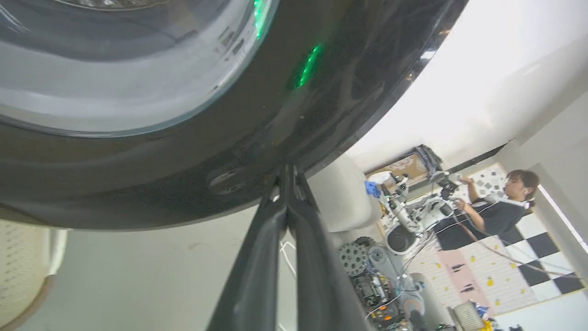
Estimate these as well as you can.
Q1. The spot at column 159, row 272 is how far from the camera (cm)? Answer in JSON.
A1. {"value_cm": 54.9}

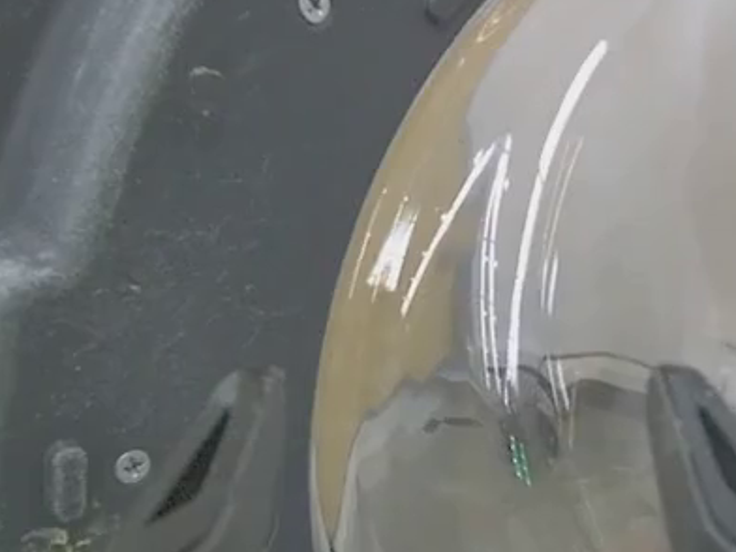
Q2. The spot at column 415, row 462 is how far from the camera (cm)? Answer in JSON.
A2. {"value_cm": 23.4}

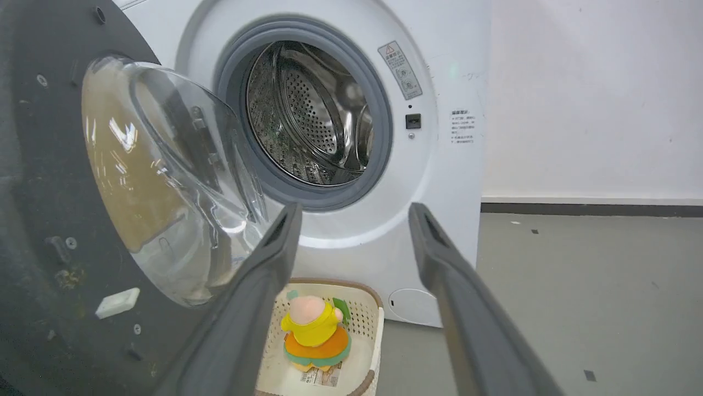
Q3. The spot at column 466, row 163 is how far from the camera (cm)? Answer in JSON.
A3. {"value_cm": 39.4}

